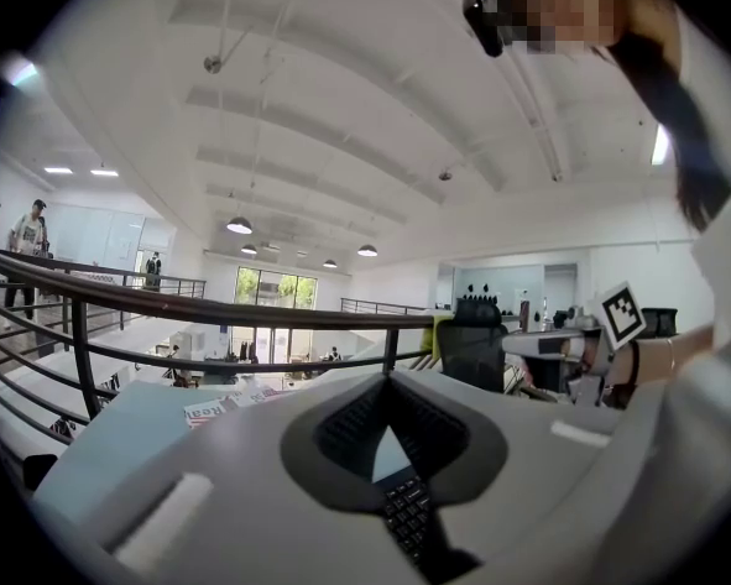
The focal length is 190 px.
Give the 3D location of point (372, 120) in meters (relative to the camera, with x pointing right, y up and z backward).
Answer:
(0.063, 2.431, -2.034)

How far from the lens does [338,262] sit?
6345 mm

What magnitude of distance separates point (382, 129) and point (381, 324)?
2.874 metres

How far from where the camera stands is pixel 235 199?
3534 mm

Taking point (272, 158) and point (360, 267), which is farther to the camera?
point (360, 267)

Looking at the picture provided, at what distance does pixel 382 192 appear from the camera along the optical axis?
367.4 cm

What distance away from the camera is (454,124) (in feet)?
5.848

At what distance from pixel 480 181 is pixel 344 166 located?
2.547 m

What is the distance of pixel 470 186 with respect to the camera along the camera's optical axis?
9.521ft

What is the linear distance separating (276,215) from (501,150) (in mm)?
5096

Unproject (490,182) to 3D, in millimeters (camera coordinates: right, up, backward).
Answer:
(2165, 1920, -2525)

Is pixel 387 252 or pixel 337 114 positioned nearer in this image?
pixel 337 114

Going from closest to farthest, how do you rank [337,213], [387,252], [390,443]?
[390,443] < [337,213] < [387,252]

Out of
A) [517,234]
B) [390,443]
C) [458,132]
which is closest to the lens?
[390,443]

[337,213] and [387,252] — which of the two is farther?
[387,252]

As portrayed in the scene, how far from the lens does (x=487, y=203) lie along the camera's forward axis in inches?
126.01

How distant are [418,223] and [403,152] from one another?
6.902 ft

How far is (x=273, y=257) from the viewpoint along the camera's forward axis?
5570 millimetres

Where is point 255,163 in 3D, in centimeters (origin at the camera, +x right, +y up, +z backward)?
(-214.5, 240.7, -283.5)

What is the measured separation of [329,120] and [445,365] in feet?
10.976

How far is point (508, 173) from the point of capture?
89.63 inches

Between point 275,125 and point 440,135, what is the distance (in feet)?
8.098

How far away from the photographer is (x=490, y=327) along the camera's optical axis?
3.238 feet
